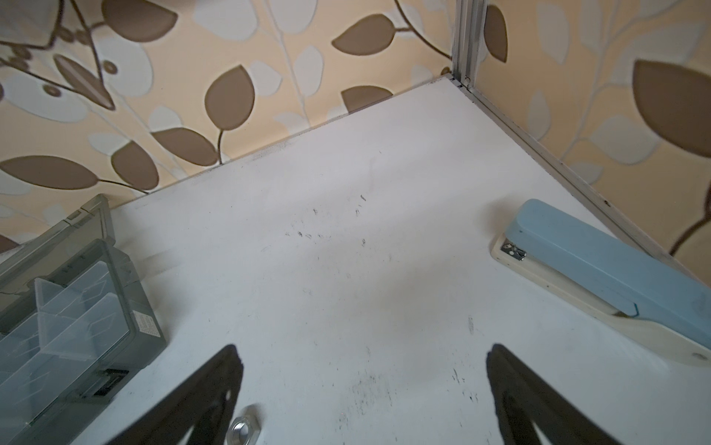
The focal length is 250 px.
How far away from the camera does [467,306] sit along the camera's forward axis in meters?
0.25

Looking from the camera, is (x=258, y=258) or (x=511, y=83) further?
(x=511, y=83)

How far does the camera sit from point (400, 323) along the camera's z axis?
0.825ft

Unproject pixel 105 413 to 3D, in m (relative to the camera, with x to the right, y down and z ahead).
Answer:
(-0.277, 0.197, 0.270)

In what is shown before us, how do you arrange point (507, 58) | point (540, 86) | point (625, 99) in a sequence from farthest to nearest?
1. point (507, 58)
2. point (540, 86)
3. point (625, 99)

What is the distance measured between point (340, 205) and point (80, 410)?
339 millimetres

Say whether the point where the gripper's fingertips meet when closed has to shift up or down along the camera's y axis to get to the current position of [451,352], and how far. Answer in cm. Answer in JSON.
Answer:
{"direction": "down", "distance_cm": 6.4}

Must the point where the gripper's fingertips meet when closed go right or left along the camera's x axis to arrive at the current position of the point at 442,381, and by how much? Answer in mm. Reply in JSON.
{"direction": "right", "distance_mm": 71}

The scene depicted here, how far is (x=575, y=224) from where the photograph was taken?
0.21 metres

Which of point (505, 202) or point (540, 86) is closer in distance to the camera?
point (505, 202)

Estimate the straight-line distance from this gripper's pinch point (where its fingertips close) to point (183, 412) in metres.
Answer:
0.06

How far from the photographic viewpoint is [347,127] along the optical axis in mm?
460

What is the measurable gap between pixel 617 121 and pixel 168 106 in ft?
2.11

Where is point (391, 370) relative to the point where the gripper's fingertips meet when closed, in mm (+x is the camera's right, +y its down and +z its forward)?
(28, 81, 136)

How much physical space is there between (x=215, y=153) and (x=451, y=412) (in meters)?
0.54

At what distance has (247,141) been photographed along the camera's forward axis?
19.65 inches

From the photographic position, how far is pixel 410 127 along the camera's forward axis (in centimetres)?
42.0

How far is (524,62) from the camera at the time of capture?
38.6 centimetres

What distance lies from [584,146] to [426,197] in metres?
0.23

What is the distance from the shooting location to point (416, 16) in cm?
43.3

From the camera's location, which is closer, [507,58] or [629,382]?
[629,382]

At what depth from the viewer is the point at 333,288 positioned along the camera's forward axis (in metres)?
0.29

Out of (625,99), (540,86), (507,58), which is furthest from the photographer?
(507,58)

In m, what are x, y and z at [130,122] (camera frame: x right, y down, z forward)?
(-0.391, -0.151, 0.421)

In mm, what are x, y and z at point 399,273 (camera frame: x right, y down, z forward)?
(44, 58, 282)

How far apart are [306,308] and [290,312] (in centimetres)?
1.9

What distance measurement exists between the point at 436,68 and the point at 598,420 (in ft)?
1.74
